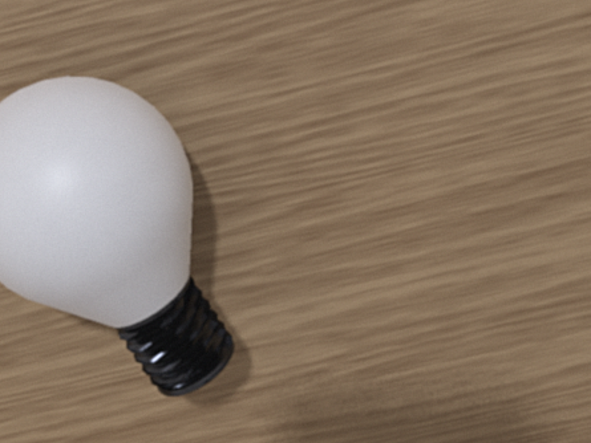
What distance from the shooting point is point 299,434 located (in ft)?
1.014

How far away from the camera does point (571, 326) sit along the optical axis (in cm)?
30.6

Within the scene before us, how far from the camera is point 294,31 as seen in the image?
0.849ft

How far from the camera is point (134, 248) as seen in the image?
21.9 cm

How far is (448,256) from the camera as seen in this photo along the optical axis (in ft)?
0.954

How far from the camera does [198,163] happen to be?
270mm

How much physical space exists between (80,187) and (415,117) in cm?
10.6

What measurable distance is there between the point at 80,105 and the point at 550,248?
0.500ft

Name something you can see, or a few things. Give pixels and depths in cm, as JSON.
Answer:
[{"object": "bulb", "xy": [94, 220], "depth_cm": 21.1}]

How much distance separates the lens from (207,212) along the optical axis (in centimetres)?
27.6

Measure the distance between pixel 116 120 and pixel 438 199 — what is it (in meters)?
0.108

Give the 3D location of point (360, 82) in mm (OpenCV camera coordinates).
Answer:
(18, -39, 267)

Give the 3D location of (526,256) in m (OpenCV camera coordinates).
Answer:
(0.069, 0.011, 0.294)

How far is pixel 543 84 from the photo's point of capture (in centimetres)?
27.4
